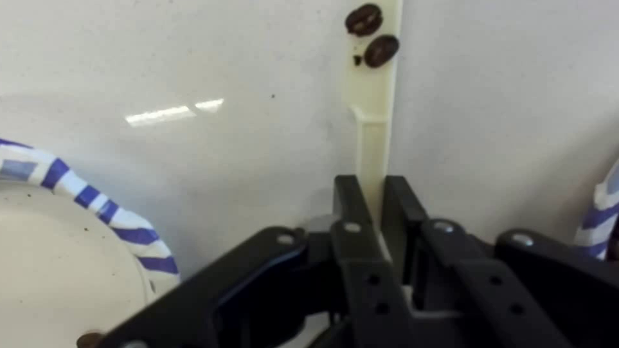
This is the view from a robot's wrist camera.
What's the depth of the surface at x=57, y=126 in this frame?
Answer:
0.169 metres
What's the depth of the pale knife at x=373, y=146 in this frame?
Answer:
0.176 metres
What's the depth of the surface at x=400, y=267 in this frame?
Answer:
0.144 metres
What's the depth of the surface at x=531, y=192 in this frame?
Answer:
0.191 metres
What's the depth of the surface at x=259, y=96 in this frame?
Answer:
0.172 metres
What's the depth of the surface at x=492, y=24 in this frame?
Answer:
0.171 metres
